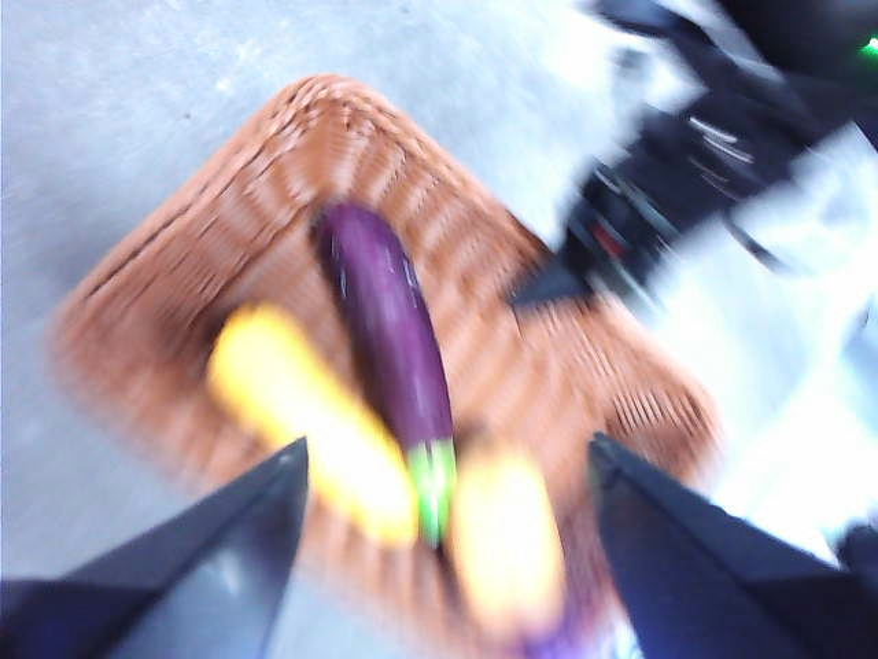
If the yellow corn chunk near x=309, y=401 slid a bit leftward in the camera's view, would the room between it and the gripper become larger or smaller?
1: larger
2: smaller
Answer: 1: larger
If horizontal pixel positions are counted from the image's right edge, is the purple eggplant's value larger or smaller than the gripper's?
1: larger
2: smaller
Answer: 1: larger
Which is nearer to bumping into the top border of the picture: the yellow corn chunk or the purple eggplant?
1: the yellow corn chunk
2: the purple eggplant
Answer: 2: the purple eggplant
